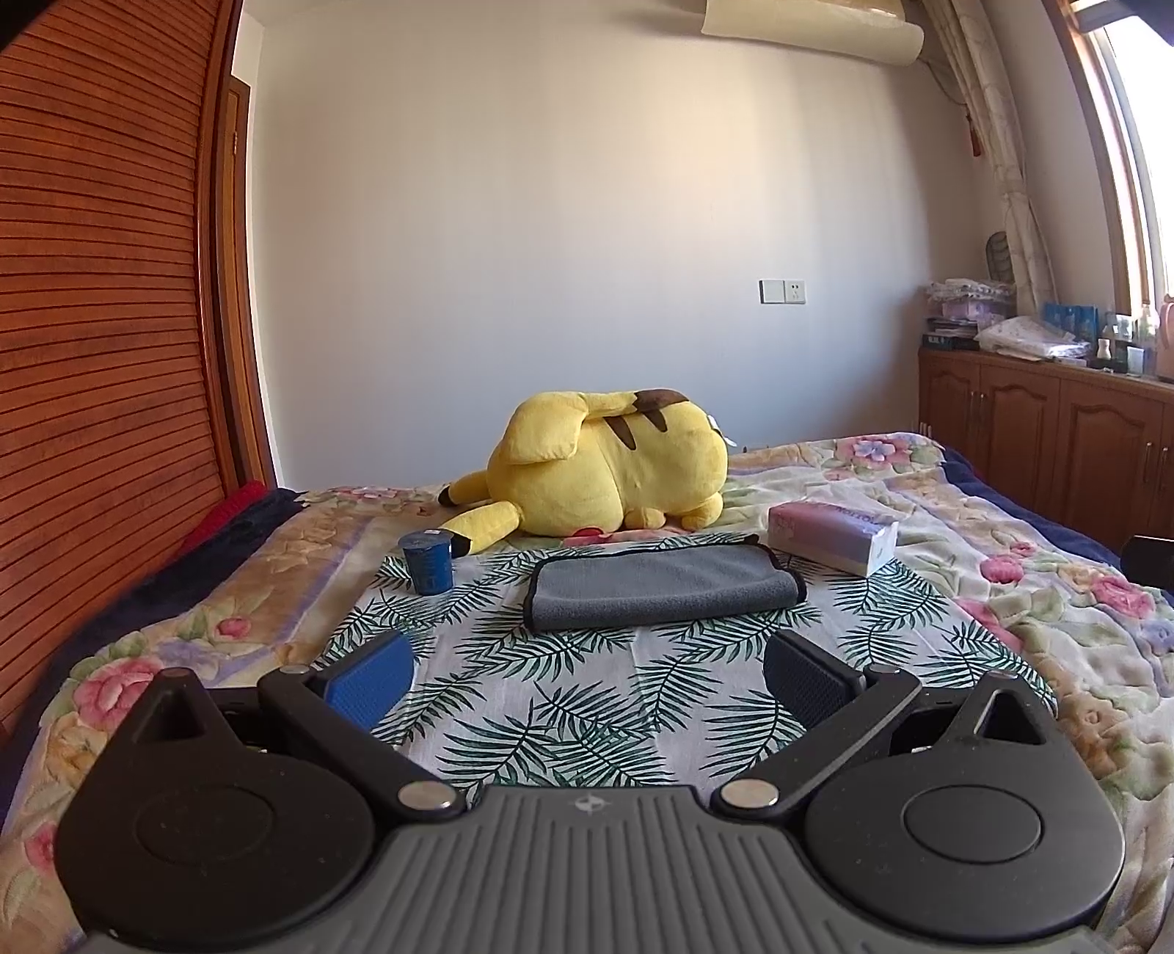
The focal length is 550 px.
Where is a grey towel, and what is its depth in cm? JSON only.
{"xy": [633, 588], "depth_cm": 59.3}
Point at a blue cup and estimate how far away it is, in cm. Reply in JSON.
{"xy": [425, 548], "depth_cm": 61.6}
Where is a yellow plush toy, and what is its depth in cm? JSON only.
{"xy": [625, 459], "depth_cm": 84.2}
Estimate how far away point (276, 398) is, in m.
1.77
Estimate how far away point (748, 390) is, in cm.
182.9
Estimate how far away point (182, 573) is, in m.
0.61
